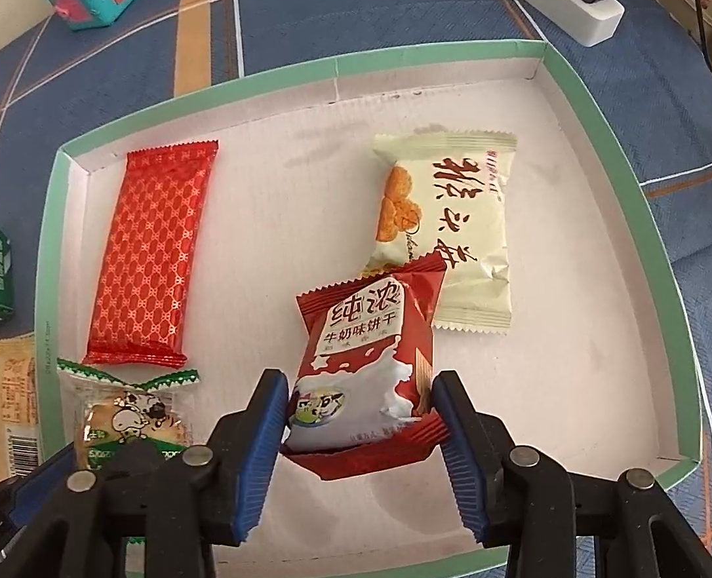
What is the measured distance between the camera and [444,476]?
0.503 ft

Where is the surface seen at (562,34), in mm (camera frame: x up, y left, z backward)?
(179, -147, -216)

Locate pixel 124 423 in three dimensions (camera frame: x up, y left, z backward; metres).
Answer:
(-0.054, 0.092, -0.135)

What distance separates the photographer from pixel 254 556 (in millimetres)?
148

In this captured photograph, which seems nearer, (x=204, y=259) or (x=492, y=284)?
(x=492, y=284)

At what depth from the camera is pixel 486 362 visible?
164mm

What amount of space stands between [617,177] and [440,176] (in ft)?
0.30

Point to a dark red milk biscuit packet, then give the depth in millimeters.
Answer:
(365,363), 116 millimeters

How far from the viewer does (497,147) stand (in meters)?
0.17

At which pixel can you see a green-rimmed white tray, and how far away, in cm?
(576, 249), 17.4 cm

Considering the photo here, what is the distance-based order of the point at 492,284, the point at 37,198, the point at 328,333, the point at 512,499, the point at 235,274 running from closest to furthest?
1. the point at 512,499
2. the point at 328,333
3. the point at 492,284
4. the point at 235,274
5. the point at 37,198

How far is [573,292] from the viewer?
0.17 metres

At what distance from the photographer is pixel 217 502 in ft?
0.23

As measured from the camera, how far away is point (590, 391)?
15.7cm

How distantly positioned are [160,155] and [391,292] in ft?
0.50

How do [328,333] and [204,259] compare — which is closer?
[328,333]

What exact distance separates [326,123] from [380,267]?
9.1 centimetres

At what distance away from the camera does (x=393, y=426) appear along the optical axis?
10.1 centimetres

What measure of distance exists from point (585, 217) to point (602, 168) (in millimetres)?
27

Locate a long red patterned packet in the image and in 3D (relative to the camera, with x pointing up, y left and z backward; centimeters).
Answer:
[150,259], at (1.4, 9.8, -17.4)

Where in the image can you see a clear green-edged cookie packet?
[130,420]

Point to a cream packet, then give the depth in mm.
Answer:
[452, 232], 159 mm
